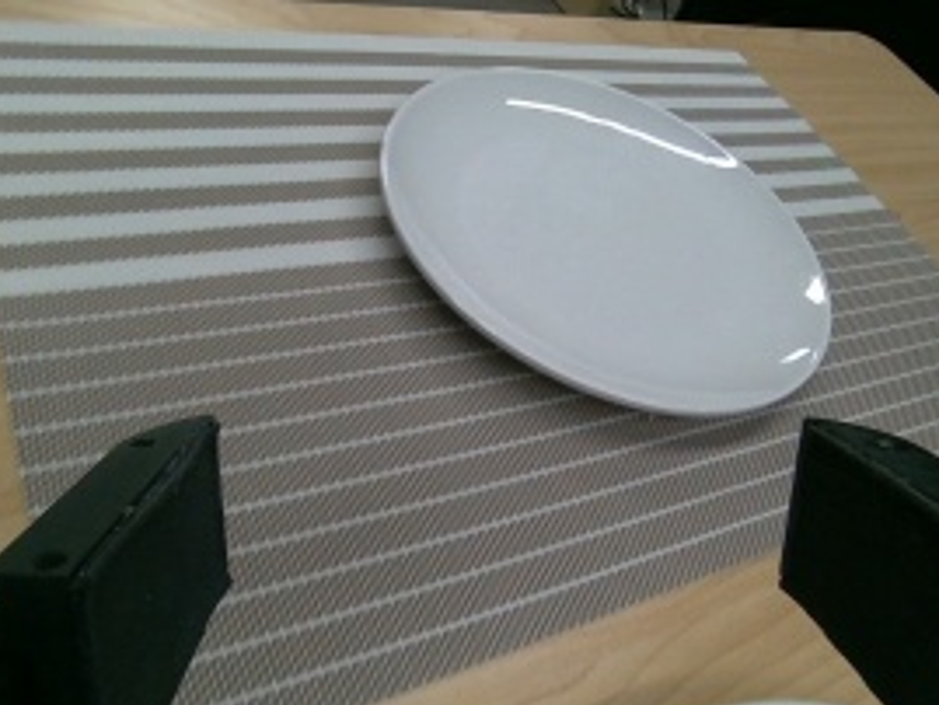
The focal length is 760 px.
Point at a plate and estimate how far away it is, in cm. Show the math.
Location: (598, 228)
Endpoints: (397, 116), (816, 368)
Apparent span = √((816 − 397)² + (368 − 116)²) = 489 px
Real span ≈ 19.8 cm
Depth = focal length × real span ÷ apparent span = 760 × 19.8 ÷ 489 = 30.8 cm
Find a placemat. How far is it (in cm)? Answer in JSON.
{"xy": [228, 315], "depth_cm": 25.3}
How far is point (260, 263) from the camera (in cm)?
26.9
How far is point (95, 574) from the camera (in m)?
0.065
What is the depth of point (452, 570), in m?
0.224
